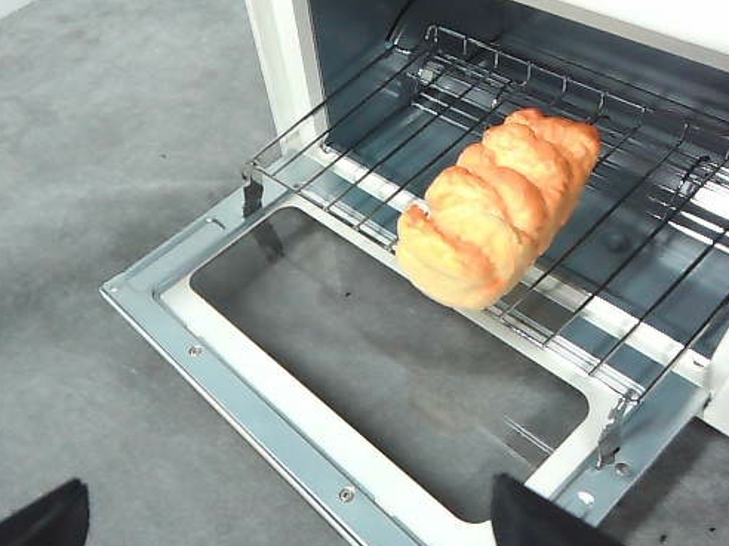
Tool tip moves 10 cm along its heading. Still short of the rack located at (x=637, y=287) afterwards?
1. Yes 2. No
1. Yes

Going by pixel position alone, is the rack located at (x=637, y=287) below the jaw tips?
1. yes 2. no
2. no

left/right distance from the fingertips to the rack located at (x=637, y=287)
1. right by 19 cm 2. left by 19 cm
1. right by 19 cm

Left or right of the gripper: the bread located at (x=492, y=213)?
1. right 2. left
1. right

